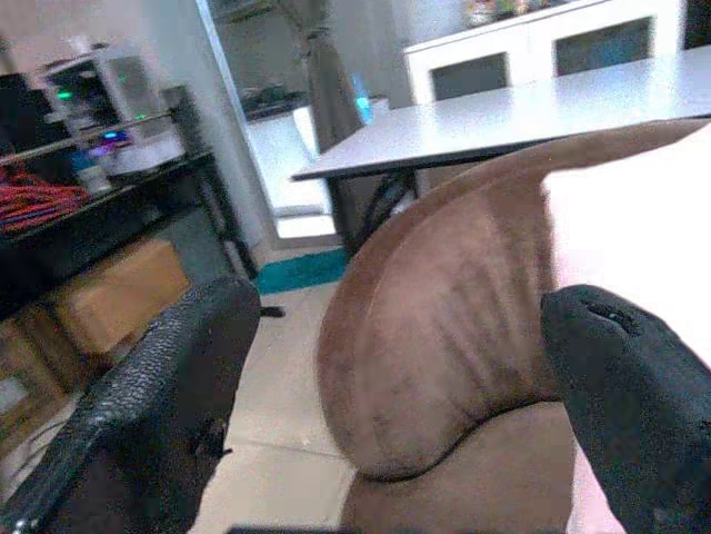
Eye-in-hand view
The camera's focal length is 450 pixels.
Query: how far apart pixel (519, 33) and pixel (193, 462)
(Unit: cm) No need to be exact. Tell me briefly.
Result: Roughly 149 cm.
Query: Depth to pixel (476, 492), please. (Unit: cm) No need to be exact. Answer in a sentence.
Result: It's roughly 60 cm from the lens.
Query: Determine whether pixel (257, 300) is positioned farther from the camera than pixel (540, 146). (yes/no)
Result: no
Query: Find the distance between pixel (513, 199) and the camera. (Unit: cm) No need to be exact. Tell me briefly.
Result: Depth: 69 cm.
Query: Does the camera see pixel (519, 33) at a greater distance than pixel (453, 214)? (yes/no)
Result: yes
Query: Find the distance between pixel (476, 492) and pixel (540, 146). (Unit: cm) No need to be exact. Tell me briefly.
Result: 54 cm
